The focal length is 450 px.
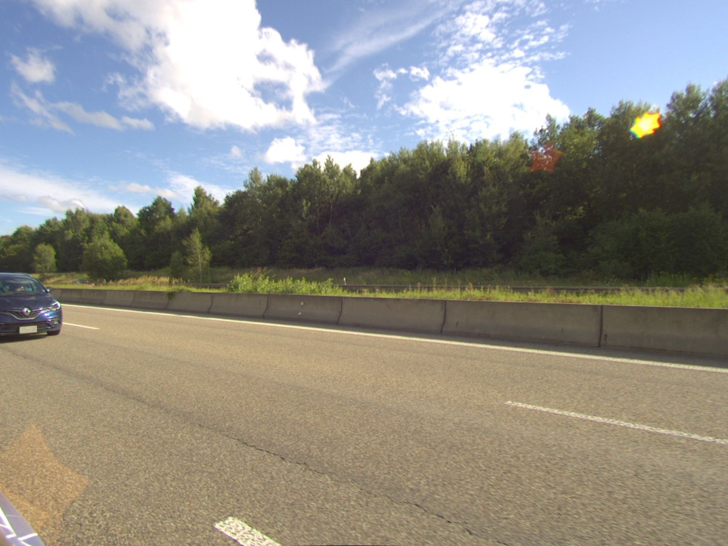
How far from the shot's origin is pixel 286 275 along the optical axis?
5928 centimetres

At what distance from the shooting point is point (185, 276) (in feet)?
217

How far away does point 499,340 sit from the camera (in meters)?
10.2

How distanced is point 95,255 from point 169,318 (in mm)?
69875

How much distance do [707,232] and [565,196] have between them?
15.2 m

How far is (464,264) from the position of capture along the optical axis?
4727cm

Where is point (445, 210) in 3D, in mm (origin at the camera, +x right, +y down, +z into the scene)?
(8942, -6652, 50266)

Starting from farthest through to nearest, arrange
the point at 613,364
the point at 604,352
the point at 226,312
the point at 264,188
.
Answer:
the point at 264,188 → the point at 226,312 → the point at 604,352 → the point at 613,364

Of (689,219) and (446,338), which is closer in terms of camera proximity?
(446,338)

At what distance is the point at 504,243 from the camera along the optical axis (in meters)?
47.9

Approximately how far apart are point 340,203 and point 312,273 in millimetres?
16792

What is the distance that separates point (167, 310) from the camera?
65.1ft

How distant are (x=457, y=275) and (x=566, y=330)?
3641cm

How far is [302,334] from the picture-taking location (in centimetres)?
1169

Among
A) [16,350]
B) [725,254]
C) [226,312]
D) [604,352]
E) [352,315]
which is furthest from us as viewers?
[725,254]

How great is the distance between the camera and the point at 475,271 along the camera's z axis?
46.4 m

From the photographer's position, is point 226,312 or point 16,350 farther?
point 226,312

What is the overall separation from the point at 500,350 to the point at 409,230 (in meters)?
50.0

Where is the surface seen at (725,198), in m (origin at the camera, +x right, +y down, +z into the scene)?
(28.00, -5.60, 36.02)

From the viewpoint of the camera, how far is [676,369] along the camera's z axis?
704 centimetres

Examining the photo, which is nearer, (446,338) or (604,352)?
(604,352)

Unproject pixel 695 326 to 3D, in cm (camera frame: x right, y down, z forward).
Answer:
(582, 92, 817)

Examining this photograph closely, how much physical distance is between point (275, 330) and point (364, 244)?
44.4 meters
